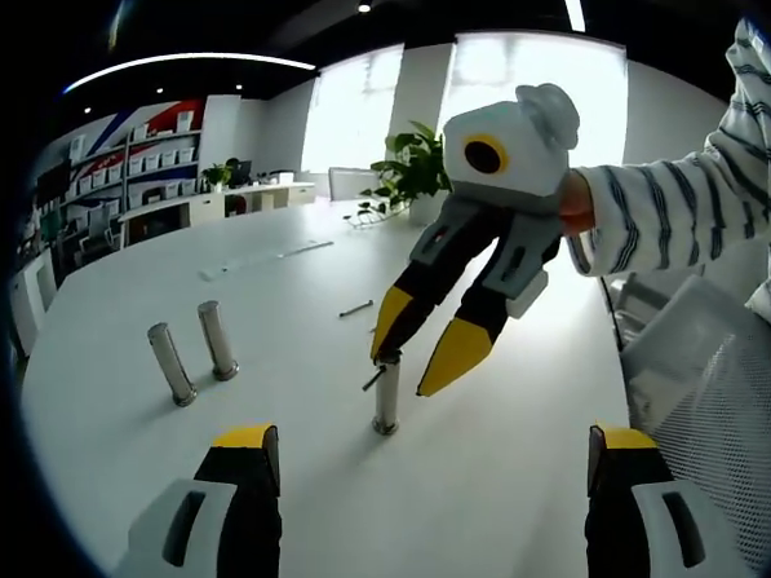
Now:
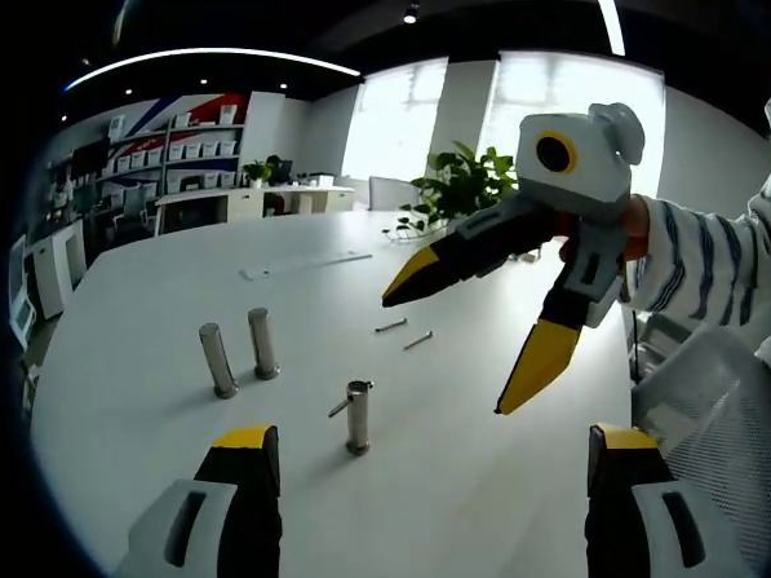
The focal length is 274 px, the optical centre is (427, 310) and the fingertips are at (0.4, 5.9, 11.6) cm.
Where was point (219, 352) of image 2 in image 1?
[171, 355]
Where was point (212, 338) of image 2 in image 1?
[161, 339]
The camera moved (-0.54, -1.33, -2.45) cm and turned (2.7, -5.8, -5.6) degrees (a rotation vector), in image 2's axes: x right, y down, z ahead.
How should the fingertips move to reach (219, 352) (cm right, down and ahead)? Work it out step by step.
In image 1: (171, 355)
Lens distortion: too large to triangulate
Depth ~ 17.1 cm
Right of the camera ~ -16.7 cm
Down from the camera ~ 3.4 cm
From the fingertips = (right, down, depth) - fingertips = (-16.7, 3.4, 17.1) - (0.4, 5.9, 11.6) = (-17.1, -2.5, 5.5) cm
If I closed now, would that point be between the fingertips? no
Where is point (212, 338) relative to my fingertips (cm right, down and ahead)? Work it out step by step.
In image 1: (161, 339)
Lens distortion: too large to triangulate
Depth ~ 16.3 cm
Right of the camera ~ -16.7 cm
Down from the camera ~ 2.2 cm
From the fingertips = (right, down, depth) - fingertips = (-16.7, 2.2, 16.3) - (0.4, 5.9, 11.6) = (-17.1, -3.7, 4.7) cm
If I closed now, would that point be between the fingertips? no
